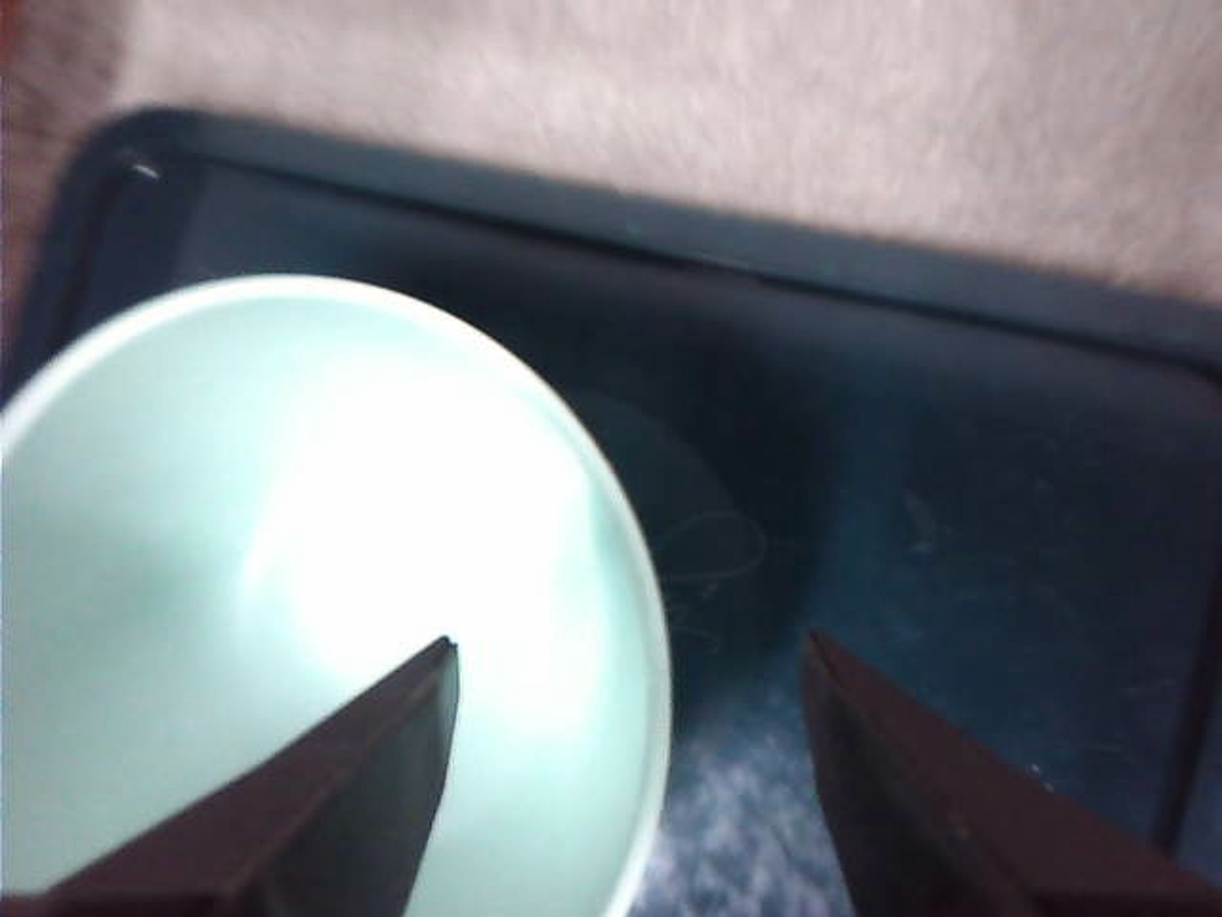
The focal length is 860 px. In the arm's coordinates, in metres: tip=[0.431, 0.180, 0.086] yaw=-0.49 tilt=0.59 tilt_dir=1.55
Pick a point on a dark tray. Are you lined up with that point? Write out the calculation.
Dark tray: pixel (944, 459)
Going straight down, the gripper lands at: (633, 662)
Error right in the image ≈ 0.046 m
Error up in the image ≈ 0.036 m
Image right, in the arm's axes = (cos(yaw), sin(yaw)) = (cos(-0.49), sin(-0.49)) = (0.882, -0.471)
Image up, in the arm's axes = (-sin(yaw), cos(yaw)) = (0.471, 0.882)
Move = error right · image right + error up · image up = 0.046 · (0.882, -0.471) + 0.036 · (0.471, 0.882) = (0.058, 0.010) m
New position = tip + move = (0.431, 0.180) + (0.058, 0.010) = (0.489, 0.190) m
Distance to move = √(0.058² + 0.010²) = 0.059 m
Lined up (within 0.02 m)? 0.059 ≥ 0.02, so no
